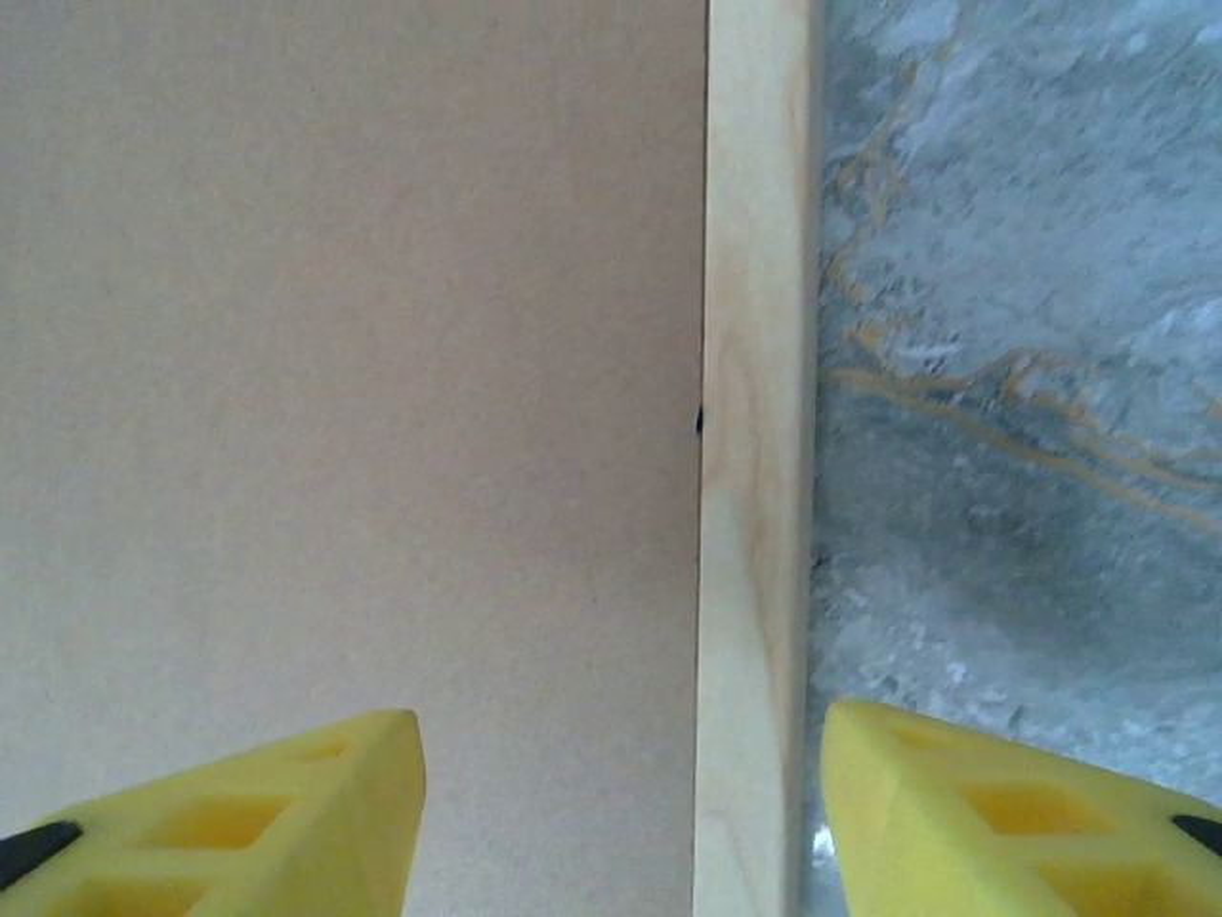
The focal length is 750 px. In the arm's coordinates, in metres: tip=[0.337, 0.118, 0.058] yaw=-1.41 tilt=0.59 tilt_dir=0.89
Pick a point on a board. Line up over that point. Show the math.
Board: at (344, 346)
Where the gripper would land: (710, 662)
Offset right in the picture ~ -0.082 m
Offset up in the picture ~ 0.060 m
Picture right, in the arm's axes = (cos(yaw), sin(yaw)) = (cos(-1.41), sin(-1.41)) = (0.160, -0.987)
Picture up, in the arm's axes = (-sin(yaw), cos(yaw)) = (0.987, 0.160)
Move = offset right * picture right + offset up * picture up = -0.082 * (0.160, -0.987) + 0.060 * (0.987, 0.160) = (0.046, 0.091) m
Goal = tip + move = (0.337, 0.118) + (0.046, 0.091) = (0.383, 0.209) m
Length of the move = sqrt(0.046**2 + 0.091**2) = 0.102 m
Lined up before moving (within 0.02 m)? 0.102 >= 0.02, so no
